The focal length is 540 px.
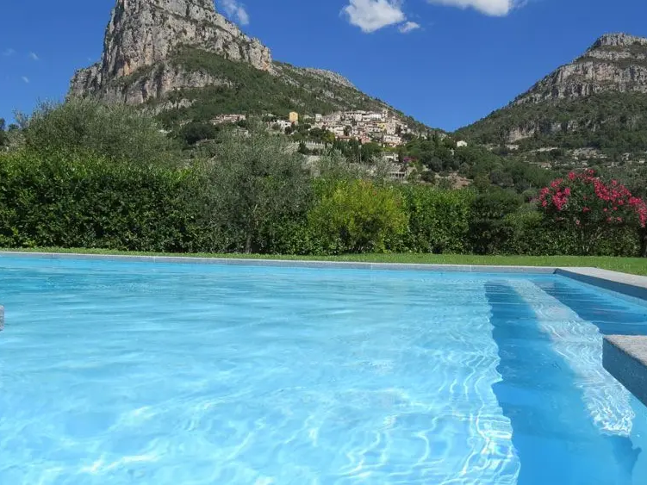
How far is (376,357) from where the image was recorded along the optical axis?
4314 mm

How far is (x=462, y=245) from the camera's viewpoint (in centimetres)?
1760

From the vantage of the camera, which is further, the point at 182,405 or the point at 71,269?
the point at 71,269

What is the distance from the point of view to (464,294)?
8420 millimetres

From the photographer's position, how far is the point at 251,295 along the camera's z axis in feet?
26.4

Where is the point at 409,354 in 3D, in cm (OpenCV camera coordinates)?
(71, 93, 447)

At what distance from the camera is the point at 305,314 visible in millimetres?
6442

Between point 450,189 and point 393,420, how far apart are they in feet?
56.6

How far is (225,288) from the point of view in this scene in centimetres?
884

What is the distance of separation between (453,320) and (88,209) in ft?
43.8

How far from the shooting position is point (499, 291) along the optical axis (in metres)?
8.79

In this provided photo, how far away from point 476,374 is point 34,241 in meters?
16.0

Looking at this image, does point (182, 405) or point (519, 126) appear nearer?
point (182, 405)

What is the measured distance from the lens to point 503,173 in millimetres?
58550

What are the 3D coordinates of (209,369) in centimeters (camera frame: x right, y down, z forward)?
(-83, 93, 395)

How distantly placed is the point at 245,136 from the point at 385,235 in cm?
854

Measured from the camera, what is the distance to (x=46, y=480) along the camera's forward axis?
2.24 m

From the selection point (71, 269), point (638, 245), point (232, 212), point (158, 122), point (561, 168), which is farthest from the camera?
point (561, 168)

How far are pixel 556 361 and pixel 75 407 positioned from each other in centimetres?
344

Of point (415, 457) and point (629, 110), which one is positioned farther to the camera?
point (629, 110)

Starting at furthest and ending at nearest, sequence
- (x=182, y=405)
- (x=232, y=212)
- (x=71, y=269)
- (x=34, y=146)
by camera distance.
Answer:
(x=34, y=146), (x=232, y=212), (x=71, y=269), (x=182, y=405)

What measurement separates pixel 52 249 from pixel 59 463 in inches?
536

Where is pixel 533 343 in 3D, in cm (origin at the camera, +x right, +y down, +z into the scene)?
(193, 92, 492)
